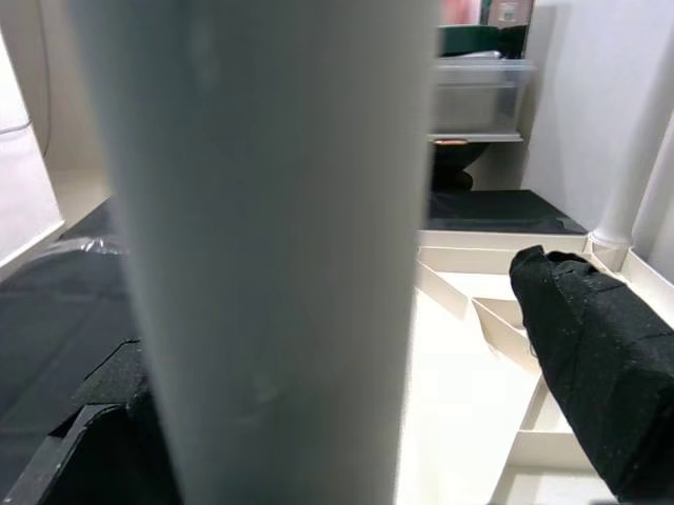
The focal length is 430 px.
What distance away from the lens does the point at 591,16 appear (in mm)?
614

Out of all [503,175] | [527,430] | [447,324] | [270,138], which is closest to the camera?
[270,138]

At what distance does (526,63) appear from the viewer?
769 mm

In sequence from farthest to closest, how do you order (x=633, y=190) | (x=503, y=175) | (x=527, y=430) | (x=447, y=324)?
1. (x=503, y=175)
2. (x=633, y=190)
3. (x=447, y=324)
4. (x=527, y=430)

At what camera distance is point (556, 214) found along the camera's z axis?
697mm

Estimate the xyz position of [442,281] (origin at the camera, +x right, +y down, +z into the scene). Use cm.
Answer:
(11.7, 3.5, 45.9)

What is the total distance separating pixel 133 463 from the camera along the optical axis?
0.064 meters

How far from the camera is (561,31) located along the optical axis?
2.267 ft

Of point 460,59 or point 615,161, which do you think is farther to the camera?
point 460,59

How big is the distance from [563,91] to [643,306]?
751mm

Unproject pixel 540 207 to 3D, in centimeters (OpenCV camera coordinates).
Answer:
(35.5, -7.2, 72.6)

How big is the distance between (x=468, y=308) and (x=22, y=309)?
0.473 meters

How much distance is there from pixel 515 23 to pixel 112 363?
936 mm

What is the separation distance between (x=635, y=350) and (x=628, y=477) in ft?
0.065

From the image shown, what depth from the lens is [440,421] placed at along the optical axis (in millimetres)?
301

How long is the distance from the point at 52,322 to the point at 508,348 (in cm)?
45.2

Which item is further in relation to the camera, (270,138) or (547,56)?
(547,56)

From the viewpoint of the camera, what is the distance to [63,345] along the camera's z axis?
409mm

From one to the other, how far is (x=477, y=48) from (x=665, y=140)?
0.428 m

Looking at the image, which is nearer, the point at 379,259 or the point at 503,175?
the point at 379,259

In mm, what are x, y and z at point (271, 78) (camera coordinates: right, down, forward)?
(-6, -15, 37)

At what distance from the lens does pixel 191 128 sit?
1.58 inches

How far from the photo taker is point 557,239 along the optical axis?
0.538 meters
